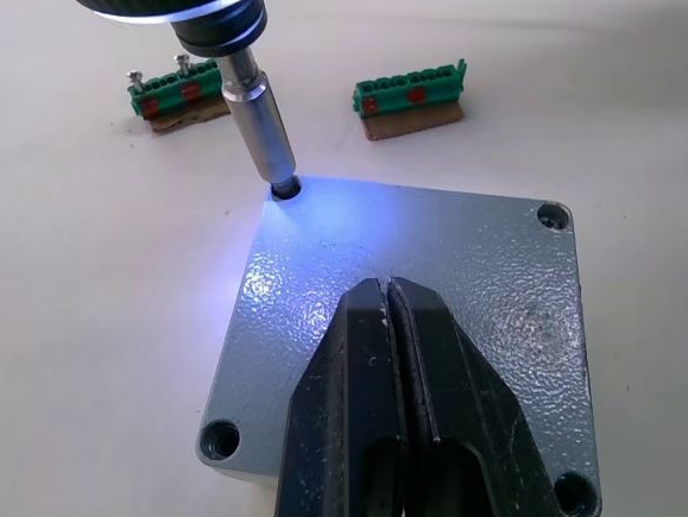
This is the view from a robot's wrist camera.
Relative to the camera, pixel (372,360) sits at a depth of 7 centimeters.
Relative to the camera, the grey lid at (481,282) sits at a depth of 11 centimeters.
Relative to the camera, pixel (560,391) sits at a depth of 9 centimeters.
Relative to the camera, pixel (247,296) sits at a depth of 11 centimeters.
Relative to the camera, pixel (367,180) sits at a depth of 17 centimeters.
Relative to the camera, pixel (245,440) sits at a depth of 8 centimeters.
